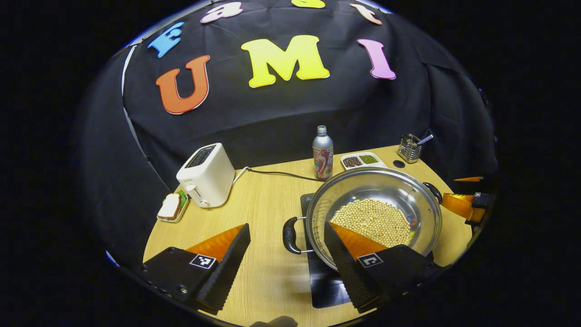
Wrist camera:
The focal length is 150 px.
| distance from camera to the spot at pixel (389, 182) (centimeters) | 27.2 |
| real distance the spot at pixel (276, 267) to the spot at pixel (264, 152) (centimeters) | 50.1 |
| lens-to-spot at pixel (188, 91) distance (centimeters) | 43.7 |
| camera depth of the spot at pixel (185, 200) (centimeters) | 43.0 |
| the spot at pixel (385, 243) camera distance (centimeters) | 18.9 |
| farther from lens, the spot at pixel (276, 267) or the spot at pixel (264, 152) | spot at pixel (264, 152) |
